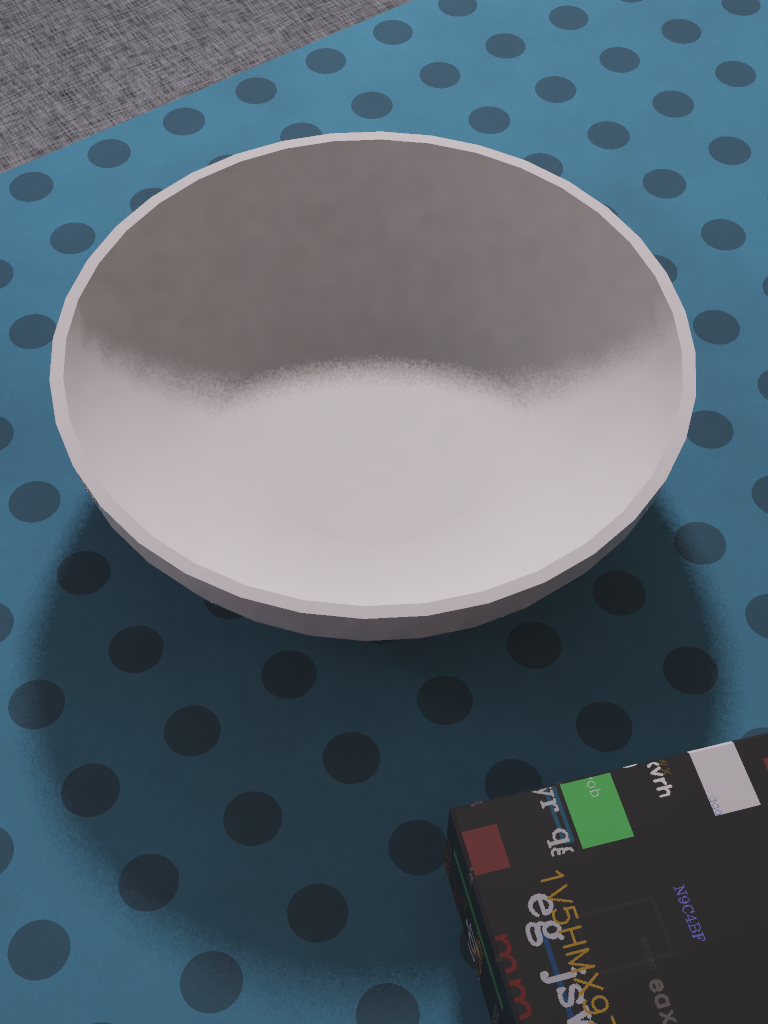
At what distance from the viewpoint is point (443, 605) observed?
304mm

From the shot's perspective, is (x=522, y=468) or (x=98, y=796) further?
(x=522, y=468)

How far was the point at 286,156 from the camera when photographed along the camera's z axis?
384 mm

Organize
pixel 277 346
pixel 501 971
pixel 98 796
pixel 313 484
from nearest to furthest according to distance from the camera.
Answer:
pixel 501 971 → pixel 98 796 → pixel 313 484 → pixel 277 346

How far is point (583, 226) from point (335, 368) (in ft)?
0.234

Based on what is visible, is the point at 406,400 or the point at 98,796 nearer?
the point at 98,796

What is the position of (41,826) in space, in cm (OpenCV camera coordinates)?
(-7.2, 6.6, 32.1)

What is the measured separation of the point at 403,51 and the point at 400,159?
0.322 feet

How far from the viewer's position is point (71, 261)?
16.44 inches

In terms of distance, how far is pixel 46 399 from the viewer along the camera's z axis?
0.389 meters

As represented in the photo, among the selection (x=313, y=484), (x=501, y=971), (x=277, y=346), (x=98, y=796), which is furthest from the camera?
(x=277, y=346)

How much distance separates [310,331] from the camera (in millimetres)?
396

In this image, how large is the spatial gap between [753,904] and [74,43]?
5.436 ft

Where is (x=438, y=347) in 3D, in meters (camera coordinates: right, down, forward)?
(0.014, -0.042, 0.394)

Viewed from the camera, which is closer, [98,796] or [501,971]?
[501,971]

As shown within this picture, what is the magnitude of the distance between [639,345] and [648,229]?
74mm

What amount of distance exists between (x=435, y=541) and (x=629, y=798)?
88 millimetres

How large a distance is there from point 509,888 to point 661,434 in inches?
4.43

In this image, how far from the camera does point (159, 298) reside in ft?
1.243

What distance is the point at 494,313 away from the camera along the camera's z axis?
39.3 cm

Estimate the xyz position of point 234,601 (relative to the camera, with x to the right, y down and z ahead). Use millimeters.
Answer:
(-30, 18, 309)

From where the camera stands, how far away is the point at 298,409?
38.2 cm

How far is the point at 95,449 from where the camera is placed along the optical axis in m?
0.344
